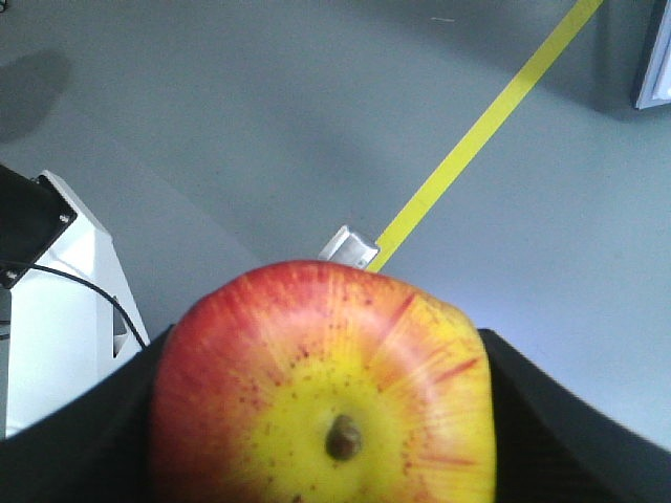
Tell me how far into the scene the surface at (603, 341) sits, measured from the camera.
about 1031 millimeters
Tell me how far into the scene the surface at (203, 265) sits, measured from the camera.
about 1341 millimeters
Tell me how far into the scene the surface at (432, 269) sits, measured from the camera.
about 1155 millimeters
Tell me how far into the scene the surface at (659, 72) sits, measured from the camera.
about 816 millimeters
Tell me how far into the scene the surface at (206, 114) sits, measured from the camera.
about 1551 millimeters
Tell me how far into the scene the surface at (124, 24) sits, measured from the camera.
about 1826 millimeters
